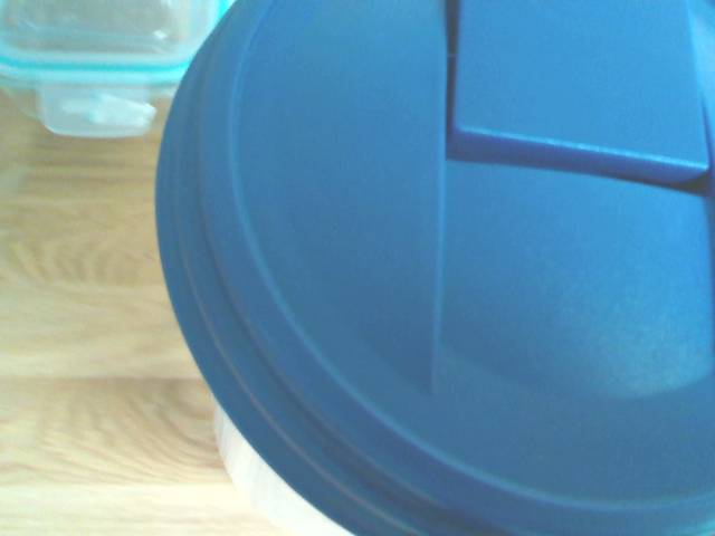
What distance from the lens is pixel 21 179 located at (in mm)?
371

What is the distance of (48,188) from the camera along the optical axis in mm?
372

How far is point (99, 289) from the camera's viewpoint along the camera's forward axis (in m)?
0.35

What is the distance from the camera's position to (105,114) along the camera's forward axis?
0.35m

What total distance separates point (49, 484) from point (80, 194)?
0.15m

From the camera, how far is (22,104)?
1.274ft

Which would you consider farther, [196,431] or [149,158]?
[149,158]

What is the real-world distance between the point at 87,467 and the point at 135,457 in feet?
0.07

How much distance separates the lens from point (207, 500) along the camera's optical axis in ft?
1.04

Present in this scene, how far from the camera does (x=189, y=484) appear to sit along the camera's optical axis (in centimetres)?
31.9

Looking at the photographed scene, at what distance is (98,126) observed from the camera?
356 millimetres

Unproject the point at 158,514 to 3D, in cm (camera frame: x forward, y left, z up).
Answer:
(31.1, 9.1, -11.5)

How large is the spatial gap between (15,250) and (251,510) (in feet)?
0.59

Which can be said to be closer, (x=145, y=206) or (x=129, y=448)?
(x=129, y=448)

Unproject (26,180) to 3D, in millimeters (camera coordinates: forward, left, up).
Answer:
(371, 181, 45)

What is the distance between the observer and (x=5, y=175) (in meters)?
0.37

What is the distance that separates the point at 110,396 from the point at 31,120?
0.17 metres

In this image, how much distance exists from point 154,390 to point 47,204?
0.393 feet

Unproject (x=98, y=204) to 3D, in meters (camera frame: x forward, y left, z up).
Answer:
(0.372, 0.142, 0.031)

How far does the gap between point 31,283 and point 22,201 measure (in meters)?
0.05
